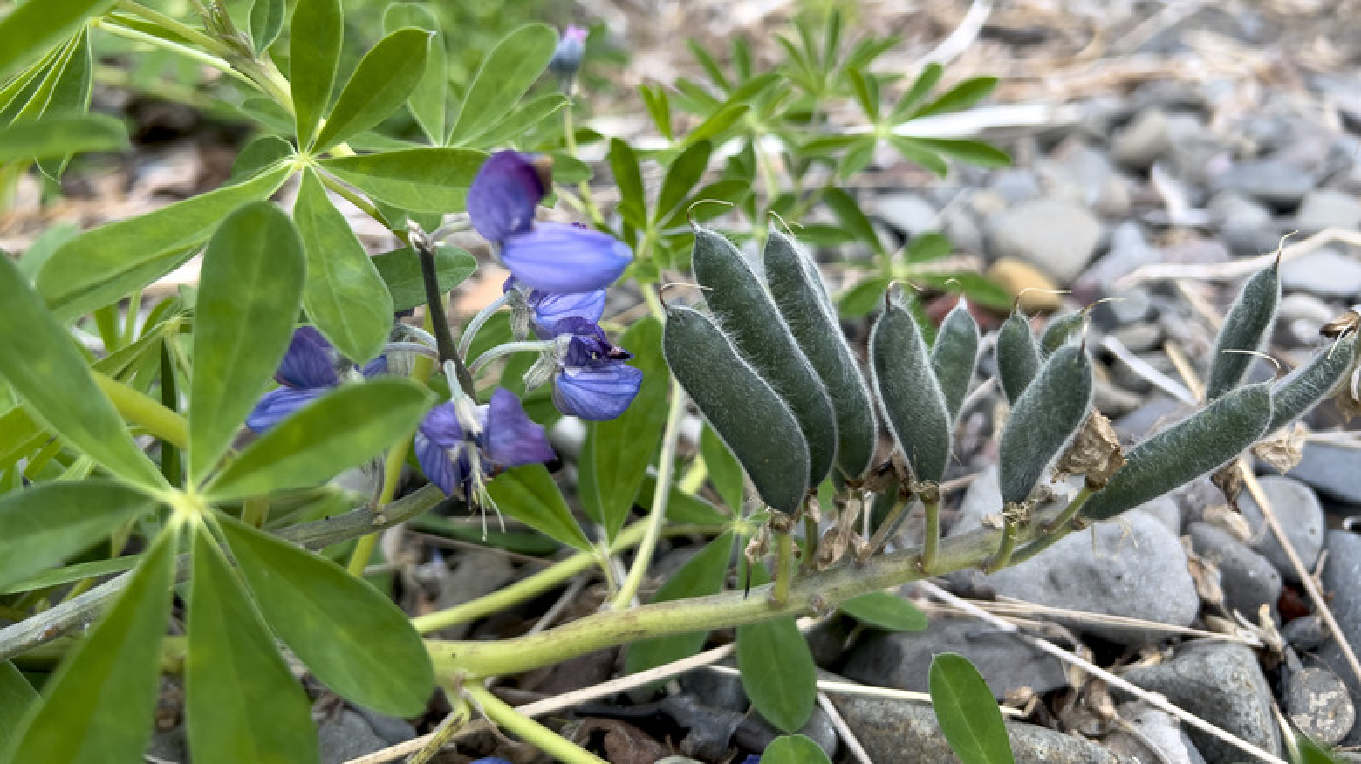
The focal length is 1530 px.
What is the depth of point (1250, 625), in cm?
24.5
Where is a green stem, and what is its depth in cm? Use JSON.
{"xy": [709, 607], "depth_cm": 20.9}
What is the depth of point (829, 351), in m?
0.198
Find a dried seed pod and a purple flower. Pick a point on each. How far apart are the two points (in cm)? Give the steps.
Dried seed pod: pixel (766, 344), depth ≈ 19.3 cm
Purple flower: pixel (534, 239), depth ≈ 17.6 cm
Gap in the image plane ≈ 3.0 cm
Depth gap = 19.3 - 17.6 = 1.7 cm
Total distance = √(gap in the image plane² + depth gap²) = √(3.0² + 1.7²) = 3.4 cm
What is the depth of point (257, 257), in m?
0.169
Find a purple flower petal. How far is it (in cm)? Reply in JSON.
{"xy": [564, 259], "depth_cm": 17.4}
